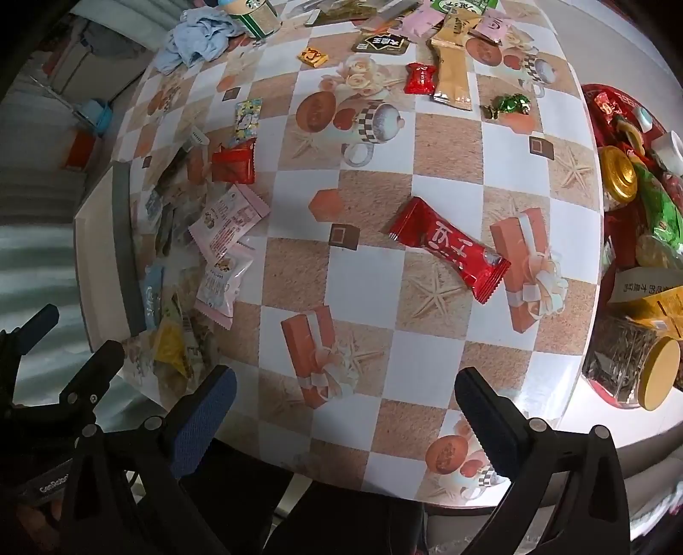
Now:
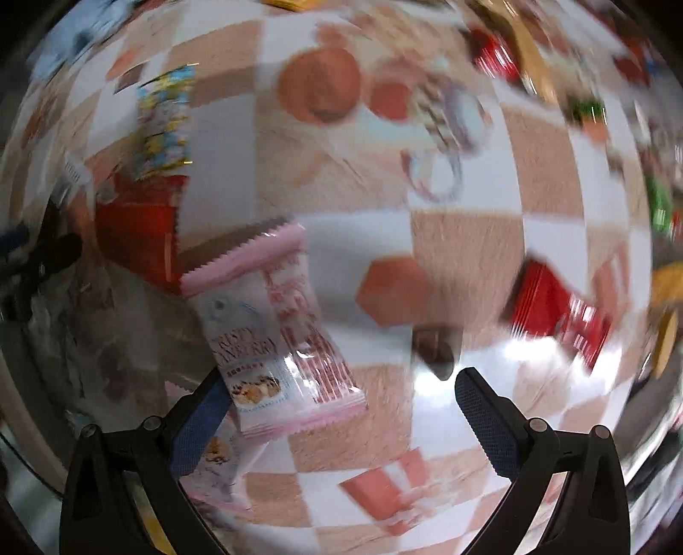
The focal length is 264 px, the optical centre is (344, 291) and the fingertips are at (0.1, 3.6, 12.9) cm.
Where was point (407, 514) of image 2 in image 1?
[318, 379]
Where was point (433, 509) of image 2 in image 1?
[338, 384]
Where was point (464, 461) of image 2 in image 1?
[361, 337]
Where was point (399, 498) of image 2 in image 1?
[314, 354]
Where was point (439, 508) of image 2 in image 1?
[342, 385]
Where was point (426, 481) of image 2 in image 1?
[333, 344]
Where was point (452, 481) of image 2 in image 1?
[352, 357]
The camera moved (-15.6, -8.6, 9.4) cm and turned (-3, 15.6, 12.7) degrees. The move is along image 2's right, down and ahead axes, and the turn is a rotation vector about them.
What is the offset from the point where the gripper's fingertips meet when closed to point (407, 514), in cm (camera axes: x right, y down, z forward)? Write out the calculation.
Match in image 1: (318, 379)
Lens distortion: too large to triangulate
Depth by eye ≈ 11.4 cm
Right of the camera ≈ 3.8 cm
Down from the camera ≈ 13.5 cm
Offset = (right, down, depth) − fingertips = (3.8, 13.5, 11.4) − (0.1, 3.6, 12.9) = (3.7, 9.9, -1.5) cm
If I closed now, would that point be between the fingertips? no
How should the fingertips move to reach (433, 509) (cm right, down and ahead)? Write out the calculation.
Match in image 1: (338, 384)
Lens distortion: too large to triangulate
Depth by eye ≈ 11.5 cm
Right of the camera ≈ 5.6 cm
Down from the camera ≈ 13.5 cm
Offset = (right, down, depth) − fingertips = (5.6, 13.5, 11.5) − (0.1, 3.6, 12.9) = (5.5, 9.9, -1.4) cm
If I closed now, would that point be between the fingertips? no
